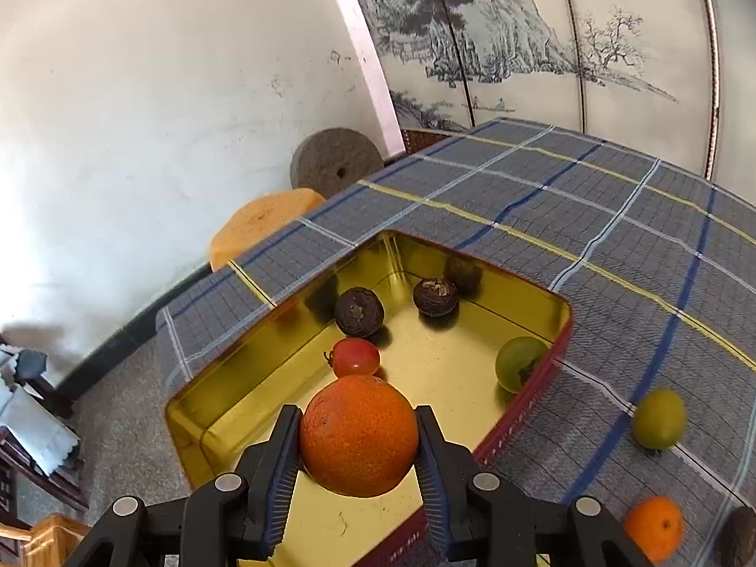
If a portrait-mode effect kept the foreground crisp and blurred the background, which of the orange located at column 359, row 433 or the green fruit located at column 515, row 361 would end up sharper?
the orange
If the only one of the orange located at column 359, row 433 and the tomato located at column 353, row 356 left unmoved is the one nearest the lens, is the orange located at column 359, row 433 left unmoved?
yes
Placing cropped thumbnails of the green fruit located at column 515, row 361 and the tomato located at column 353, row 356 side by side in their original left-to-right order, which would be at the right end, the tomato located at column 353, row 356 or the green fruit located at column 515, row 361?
the green fruit
